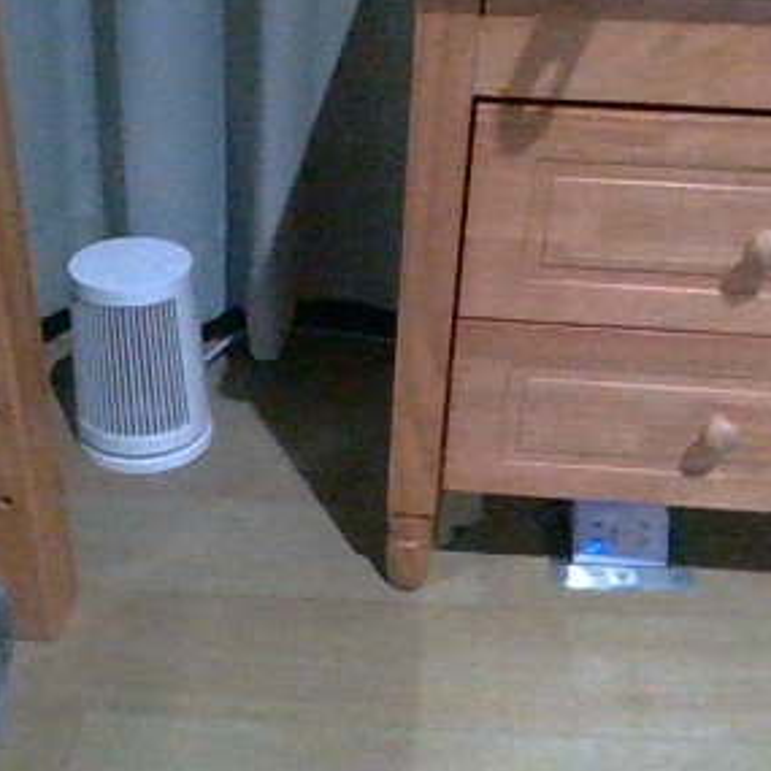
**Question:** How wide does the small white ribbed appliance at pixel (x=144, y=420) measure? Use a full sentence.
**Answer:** Side to side, the width of the small white ribbed appliance at pixel (x=144, y=420) is about 11.3 centimetres.

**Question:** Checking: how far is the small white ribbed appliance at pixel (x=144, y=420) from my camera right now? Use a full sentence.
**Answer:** Looking through the camera, the small white ribbed appliance at pixel (x=144, y=420) is about 98.3 centimetres away.

